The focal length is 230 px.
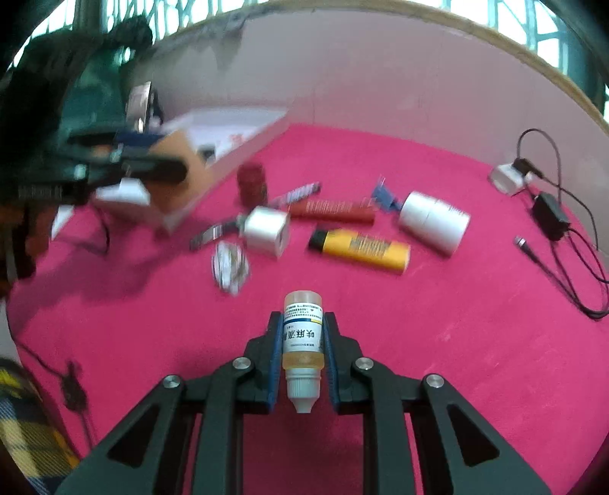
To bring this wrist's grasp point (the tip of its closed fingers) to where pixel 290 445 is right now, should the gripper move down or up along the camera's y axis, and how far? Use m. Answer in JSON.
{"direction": "down", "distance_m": 0.066}

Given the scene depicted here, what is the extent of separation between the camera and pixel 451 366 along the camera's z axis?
0.120 meters

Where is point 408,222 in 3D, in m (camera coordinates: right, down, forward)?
(0.093, -0.031, 0.191)

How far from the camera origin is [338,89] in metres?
0.346

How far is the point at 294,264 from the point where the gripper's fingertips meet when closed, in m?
0.063

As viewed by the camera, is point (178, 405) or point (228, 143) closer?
point (178, 405)

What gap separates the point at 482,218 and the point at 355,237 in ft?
0.586

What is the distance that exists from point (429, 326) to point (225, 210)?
0.709 ft

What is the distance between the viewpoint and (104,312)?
0.152 m

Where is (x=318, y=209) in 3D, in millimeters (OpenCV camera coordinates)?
(15, -43, 209)

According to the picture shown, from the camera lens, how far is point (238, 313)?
0.156 metres

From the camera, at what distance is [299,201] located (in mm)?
236

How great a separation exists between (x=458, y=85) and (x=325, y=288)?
1.369 feet

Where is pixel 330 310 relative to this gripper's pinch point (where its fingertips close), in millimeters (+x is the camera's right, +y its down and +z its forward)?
(18, -1, 27)

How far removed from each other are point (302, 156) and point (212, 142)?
18.2 centimetres

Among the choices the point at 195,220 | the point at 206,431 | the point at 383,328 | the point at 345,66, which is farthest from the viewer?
the point at 345,66

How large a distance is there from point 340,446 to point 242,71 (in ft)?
1.873

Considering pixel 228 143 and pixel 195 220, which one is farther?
pixel 228 143

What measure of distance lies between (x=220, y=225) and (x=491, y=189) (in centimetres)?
38.1

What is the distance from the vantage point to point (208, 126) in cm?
43.2

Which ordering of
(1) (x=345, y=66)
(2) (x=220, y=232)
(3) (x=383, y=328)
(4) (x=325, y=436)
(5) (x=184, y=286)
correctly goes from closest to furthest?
(4) (x=325, y=436) → (3) (x=383, y=328) → (5) (x=184, y=286) → (2) (x=220, y=232) → (1) (x=345, y=66)

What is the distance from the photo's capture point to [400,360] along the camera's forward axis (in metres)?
0.128

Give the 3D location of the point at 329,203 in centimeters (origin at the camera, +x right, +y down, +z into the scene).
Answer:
(2.5, -5.0, 21.3)

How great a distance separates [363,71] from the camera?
0.305 metres

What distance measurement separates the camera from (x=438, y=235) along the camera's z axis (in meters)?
0.172

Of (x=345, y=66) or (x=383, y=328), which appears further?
(x=345, y=66)

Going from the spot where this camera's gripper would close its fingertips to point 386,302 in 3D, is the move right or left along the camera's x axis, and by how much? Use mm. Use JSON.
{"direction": "right", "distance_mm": 58}
